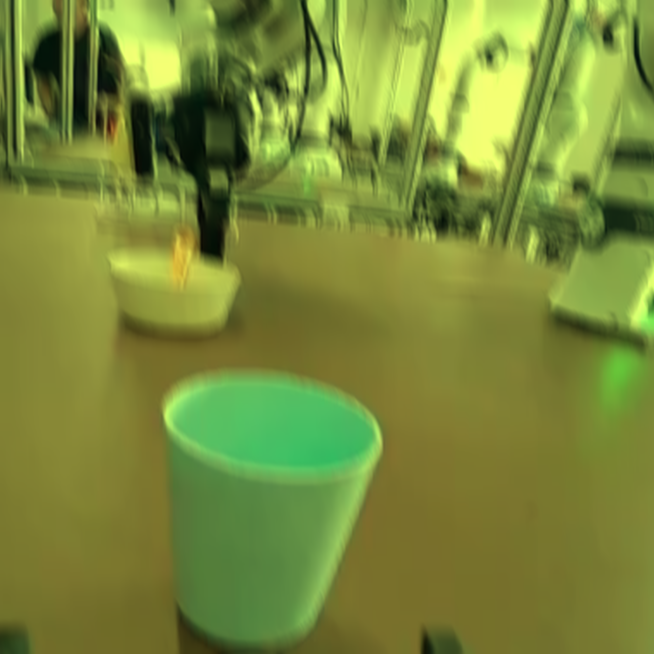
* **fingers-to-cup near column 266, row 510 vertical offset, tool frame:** up by 17 millimeters
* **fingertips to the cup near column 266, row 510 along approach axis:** 54 millimeters
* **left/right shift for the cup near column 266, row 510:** right by 8 millimeters
